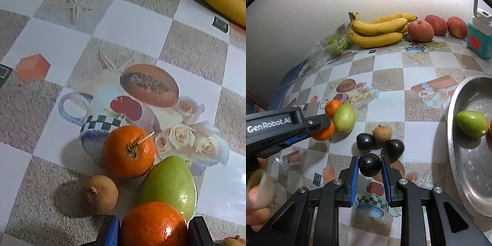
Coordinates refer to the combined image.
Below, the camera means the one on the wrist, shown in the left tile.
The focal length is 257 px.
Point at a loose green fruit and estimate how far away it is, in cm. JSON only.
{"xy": [170, 185], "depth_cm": 16.5}
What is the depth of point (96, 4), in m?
0.231
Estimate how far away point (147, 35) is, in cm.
23.6
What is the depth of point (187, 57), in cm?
24.1
